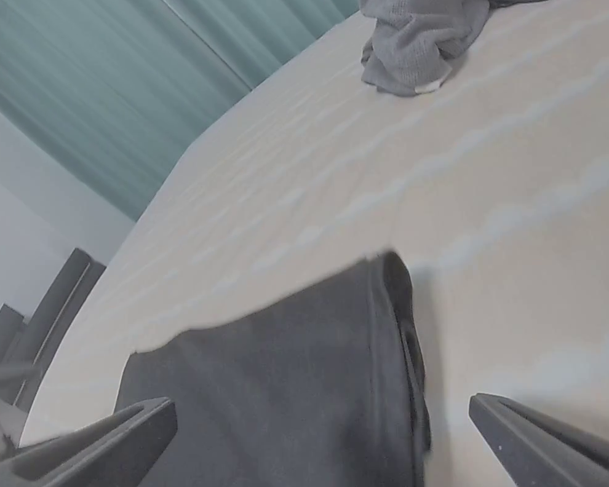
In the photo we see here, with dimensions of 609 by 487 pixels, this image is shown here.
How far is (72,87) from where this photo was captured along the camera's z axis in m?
1.655

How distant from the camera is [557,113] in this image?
155mm

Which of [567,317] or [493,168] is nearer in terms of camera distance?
[567,317]

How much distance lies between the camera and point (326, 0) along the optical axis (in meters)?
1.214

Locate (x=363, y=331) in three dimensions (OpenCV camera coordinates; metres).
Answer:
(0.028, 0.042, 0.149)

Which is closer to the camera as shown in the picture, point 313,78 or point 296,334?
point 296,334

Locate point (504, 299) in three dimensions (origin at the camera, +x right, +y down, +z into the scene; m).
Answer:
(0.086, 0.024, 0.123)

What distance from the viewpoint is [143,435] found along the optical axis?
2.83 inches

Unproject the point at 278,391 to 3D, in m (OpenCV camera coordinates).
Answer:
(-0.014, 0.078, 0.159)

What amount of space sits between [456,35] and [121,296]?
0.691 m

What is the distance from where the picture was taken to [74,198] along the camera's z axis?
85.76 inches

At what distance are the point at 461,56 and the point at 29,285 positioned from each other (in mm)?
2960

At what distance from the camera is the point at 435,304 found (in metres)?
0.145

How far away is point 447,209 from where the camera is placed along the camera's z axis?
0.575 feet

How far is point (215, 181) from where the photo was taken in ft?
1.965

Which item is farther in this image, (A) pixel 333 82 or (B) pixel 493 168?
(A) pixel 333 82

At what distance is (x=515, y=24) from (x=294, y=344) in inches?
14.28

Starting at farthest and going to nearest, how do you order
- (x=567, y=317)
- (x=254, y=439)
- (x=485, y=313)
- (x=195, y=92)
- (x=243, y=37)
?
(x=195, y=92) > (x=243, y=37) > (x=254, y=439) > (x=485, y=313) > (x=567, y=317)

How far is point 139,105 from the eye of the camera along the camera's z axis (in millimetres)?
1738

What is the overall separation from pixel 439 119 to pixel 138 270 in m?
0.608

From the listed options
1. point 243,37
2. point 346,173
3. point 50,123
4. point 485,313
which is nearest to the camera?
point 485,313

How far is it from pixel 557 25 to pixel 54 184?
286.8cm

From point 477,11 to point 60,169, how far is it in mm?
2838
